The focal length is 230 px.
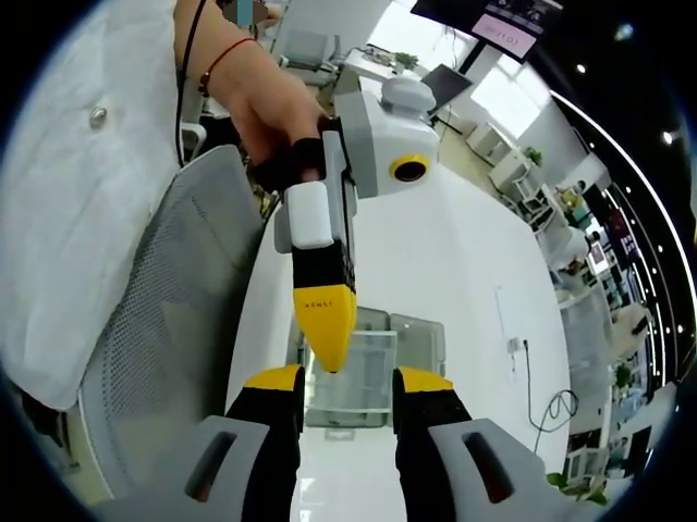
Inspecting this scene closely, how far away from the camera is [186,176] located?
0.186 m

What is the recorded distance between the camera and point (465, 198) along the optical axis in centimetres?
71.5

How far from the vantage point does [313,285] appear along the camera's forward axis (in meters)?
0.107

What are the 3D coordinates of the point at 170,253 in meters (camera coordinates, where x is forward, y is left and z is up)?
(0.184, 0.184, 0.012)

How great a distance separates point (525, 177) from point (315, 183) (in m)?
3.937

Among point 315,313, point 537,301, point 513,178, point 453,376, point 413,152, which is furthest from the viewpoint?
point 513,178

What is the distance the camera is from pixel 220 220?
26.0cm

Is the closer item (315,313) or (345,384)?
(315,313)

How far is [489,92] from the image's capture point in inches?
119.82

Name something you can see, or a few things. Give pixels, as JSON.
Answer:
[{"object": "clear divider", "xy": [351, 360]}]

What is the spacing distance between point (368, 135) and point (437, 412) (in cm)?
13.7

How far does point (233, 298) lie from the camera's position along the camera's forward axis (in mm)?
299

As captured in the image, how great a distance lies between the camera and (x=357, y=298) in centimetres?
36.5

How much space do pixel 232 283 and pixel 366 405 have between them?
0.258m

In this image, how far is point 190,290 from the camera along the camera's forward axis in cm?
21.6

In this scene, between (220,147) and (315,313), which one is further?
(220,147)

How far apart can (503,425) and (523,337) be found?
0.269m

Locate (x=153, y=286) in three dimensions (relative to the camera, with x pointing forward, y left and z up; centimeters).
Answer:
(16.2, 19.0, -2.0)
